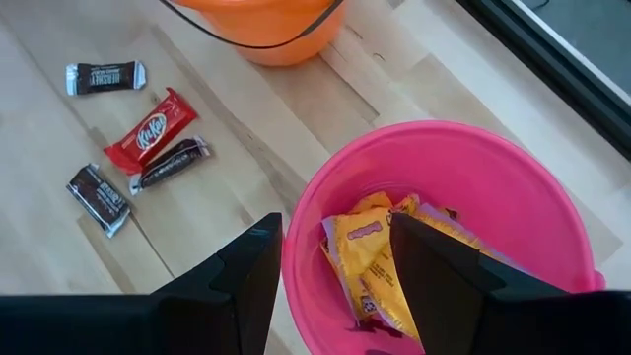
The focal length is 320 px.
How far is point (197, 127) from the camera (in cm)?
30.0
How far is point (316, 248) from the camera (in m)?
0.228
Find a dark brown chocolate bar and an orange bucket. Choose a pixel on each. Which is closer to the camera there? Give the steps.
Dark brown chocolate bar: pixel (93, 191), depth ≈ 28.9 cm
Orange bucket: pixel (279, 31), depth ≈ 20.1 cm
Compare the depths: 20.1 < 28.9
Answer: orange bucket
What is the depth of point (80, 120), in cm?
31.1
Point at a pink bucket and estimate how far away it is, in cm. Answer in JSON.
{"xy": [444, 161], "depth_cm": 19.3}
